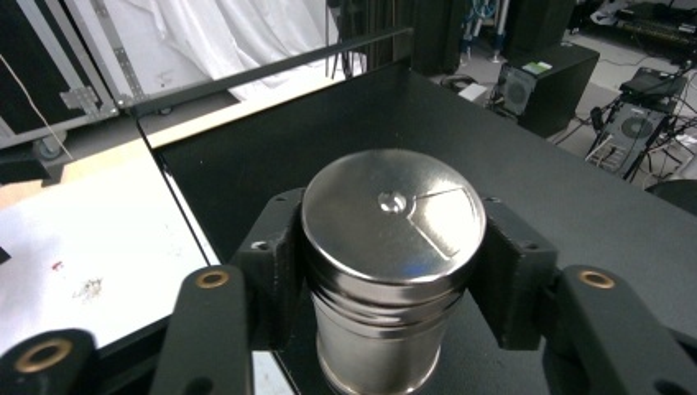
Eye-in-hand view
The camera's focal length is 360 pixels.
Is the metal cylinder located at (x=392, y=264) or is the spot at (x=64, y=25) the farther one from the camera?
The spot at (x=64, y=25)
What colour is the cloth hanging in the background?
The cloth is white.
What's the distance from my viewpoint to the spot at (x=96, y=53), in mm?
~1457 millimeters
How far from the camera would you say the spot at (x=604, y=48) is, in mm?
~2273 millimeters
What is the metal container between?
The metal container is between the two jaws of your gripper.
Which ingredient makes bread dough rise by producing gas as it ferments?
Yeast
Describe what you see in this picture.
A shiny metal container with a round lid is held between the black jaws of a gripper above a dark table, with cables and electronic equipment in the background.
